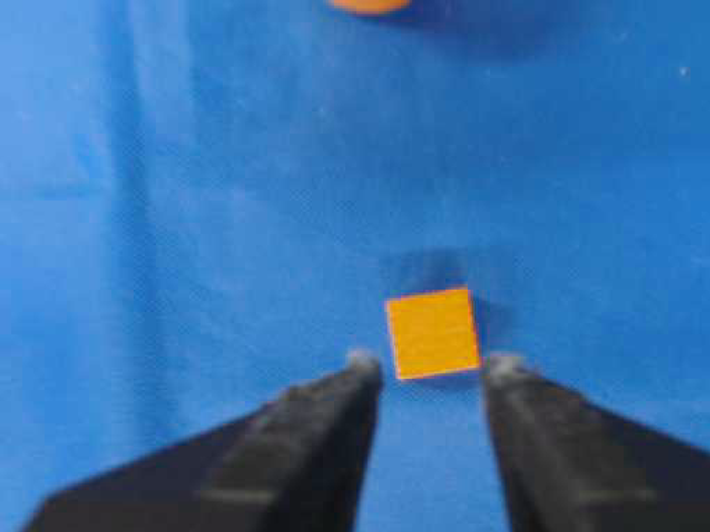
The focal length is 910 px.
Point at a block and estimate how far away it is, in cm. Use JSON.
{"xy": [432, 323], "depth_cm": 27.6}
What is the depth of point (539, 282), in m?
0.30
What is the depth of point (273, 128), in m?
0.31
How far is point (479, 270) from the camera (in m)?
0.30
